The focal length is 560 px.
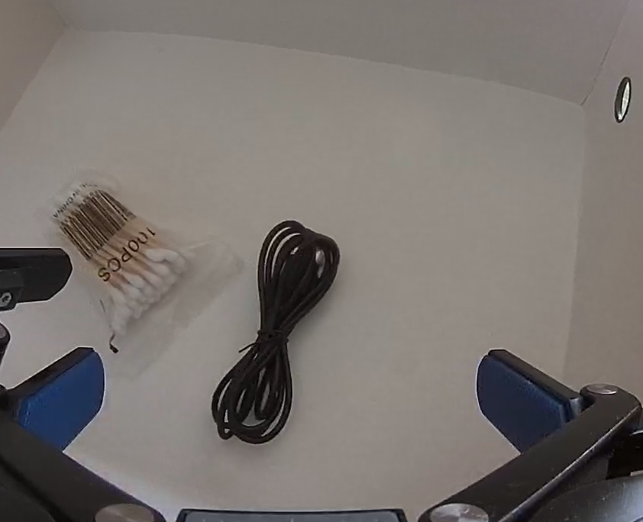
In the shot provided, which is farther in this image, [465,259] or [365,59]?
[365,59]

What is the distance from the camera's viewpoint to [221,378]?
24.7cm

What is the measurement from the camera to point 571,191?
0.270m

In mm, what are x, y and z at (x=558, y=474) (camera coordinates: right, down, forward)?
(32, 30, 69)

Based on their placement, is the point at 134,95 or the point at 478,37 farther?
the point at 134,95

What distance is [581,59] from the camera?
10.11 inches

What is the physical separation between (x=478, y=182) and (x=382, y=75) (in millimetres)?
84

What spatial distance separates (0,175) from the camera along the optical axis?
0.984ft

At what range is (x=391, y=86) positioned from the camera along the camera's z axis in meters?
0.302

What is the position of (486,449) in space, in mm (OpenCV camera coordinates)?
(71, 81, 227)

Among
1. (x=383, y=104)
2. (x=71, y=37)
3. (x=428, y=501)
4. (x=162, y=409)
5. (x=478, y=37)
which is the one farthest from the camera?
(x=71, y=37)

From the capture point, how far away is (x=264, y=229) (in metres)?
0.275

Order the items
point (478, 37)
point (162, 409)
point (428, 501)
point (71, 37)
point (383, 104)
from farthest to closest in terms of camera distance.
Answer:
1. point (71, 37)
2. point (383, 104)
3. point (478, 37)
4. point (162, 409)
5. point (428, 501)

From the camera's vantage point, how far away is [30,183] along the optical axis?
0.295m

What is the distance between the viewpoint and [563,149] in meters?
0.280

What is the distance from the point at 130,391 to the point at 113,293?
4.6 cm

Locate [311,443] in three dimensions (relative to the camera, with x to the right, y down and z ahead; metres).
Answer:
(-0.003, 0.077, 0.233)

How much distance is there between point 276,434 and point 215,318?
6.2 cm

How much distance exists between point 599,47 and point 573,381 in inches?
6.31

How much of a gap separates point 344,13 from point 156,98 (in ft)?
0.390

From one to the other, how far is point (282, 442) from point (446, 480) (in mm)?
71

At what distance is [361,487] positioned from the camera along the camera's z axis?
22.5cm

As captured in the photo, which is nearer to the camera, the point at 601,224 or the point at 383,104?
the point at 601,224
